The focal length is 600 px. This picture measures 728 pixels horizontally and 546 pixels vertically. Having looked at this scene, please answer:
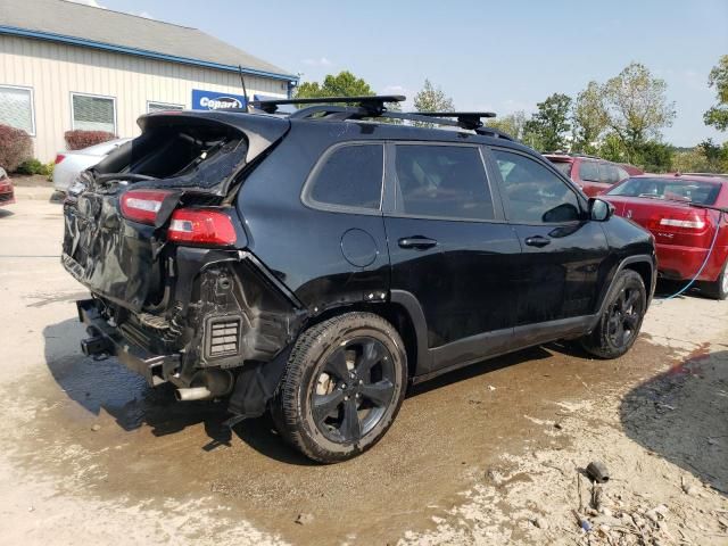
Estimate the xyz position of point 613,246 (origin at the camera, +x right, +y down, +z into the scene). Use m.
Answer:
(2.07, -0.22, 4.92)

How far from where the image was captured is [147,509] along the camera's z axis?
2.88m

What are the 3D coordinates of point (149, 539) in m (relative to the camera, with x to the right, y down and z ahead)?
(-0.96, 1.19, 2.66)

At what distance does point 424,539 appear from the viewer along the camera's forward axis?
2.73m

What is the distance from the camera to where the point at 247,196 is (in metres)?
2.94

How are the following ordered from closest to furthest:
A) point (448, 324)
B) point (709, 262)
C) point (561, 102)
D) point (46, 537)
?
point (46, 537) → point (448, 324) → point (709, 262) → point (561, 102)

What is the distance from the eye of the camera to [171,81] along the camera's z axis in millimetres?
19406

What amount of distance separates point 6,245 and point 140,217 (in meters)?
7.11

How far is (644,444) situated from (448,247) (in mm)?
1739

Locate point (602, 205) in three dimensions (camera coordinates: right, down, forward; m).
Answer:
(1.90, -0.54, 4.75)

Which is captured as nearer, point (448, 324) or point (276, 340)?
point (276, 340)

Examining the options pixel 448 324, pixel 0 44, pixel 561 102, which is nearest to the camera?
pixel 448 324

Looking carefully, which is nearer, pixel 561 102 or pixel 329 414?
pixel 329 414

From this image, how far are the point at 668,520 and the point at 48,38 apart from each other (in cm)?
1861

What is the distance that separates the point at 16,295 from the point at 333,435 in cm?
467

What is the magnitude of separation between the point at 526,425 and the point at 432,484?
3.38 ft

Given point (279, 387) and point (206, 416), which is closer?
point (279, 387)

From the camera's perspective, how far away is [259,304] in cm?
293

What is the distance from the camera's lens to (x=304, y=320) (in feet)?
10.0

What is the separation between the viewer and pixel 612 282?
500 cm

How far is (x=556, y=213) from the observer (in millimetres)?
4543

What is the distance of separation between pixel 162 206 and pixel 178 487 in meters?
1.45

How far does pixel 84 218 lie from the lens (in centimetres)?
361
